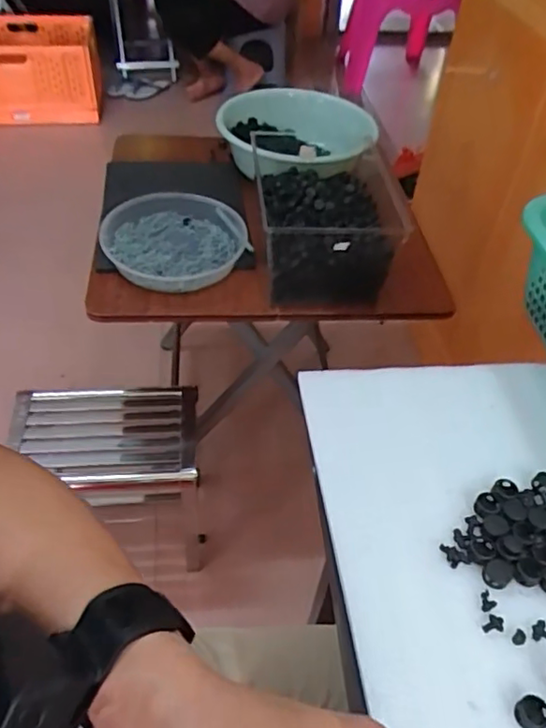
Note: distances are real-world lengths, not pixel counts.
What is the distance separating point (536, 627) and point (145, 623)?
241 millimetres

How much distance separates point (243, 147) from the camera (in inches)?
44.52

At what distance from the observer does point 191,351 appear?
1684 mm

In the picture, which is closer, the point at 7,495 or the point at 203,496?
the point at 7,495

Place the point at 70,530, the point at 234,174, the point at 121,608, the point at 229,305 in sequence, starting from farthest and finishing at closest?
1. the point at 234,174
2. the point at 229,305
3. the point at 70,530
4. the point at 121,608

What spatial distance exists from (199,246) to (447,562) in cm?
74.1

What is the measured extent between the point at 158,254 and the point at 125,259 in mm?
55

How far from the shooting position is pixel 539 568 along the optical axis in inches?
15.42

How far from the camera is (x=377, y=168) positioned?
1.109 m

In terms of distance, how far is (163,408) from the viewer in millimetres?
1081

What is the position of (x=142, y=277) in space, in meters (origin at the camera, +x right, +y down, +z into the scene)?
(-0.197, -0.131, 0.913)

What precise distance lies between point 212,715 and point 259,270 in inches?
32.60

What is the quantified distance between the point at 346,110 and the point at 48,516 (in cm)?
110.7

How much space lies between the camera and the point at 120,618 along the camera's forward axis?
11.33 inches

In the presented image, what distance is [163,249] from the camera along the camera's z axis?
1001mm

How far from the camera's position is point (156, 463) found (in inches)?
39.34

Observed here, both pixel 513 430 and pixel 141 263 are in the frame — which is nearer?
pixel 513 430

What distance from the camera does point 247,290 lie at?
0.964 metres

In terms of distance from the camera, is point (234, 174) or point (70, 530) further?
point (234, 174)

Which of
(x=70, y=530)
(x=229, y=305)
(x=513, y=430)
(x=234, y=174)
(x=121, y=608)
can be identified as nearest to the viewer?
(x=121, y=608)

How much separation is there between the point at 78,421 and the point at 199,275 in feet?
1.174

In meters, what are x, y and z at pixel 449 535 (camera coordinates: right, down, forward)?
(0.120, 0.117, 0.408)

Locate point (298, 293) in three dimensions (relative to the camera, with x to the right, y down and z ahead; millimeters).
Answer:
(38, -108, 928)
